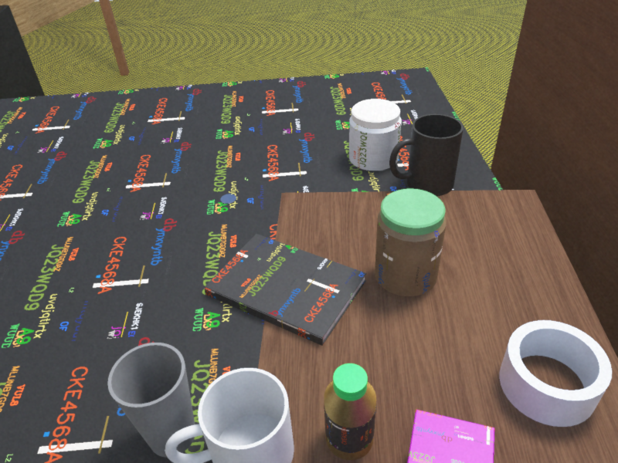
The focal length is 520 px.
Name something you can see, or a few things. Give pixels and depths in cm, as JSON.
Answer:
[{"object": "bottle", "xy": [350, 413], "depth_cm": 46.1}, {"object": "cup", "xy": [149, 383], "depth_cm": 51.6}, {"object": "jar", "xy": [409, 241], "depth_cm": 60.1}]

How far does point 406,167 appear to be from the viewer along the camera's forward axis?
89.3 centimetres

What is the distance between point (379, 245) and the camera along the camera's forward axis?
641 mm

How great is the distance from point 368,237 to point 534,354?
27.2cm

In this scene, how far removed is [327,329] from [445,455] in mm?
219

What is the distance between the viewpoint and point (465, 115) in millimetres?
2754

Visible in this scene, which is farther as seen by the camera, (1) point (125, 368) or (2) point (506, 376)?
(2) point (506, 376)

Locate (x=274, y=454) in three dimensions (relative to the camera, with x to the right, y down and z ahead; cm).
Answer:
(-3.1, 19.9, 46.5)

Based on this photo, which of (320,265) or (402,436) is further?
(320,265)

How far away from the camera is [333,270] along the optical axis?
0.690 metres

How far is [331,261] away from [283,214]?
0.466 feet

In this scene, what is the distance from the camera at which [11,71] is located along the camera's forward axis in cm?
222.1

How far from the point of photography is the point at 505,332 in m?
0.618

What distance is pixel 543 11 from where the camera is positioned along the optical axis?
1.066 meters

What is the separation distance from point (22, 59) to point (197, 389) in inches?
90.59

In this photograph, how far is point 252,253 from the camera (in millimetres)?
722

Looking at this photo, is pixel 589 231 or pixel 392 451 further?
pixel 589 231

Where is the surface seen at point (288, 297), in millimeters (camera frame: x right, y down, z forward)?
(-26, 83, 656)
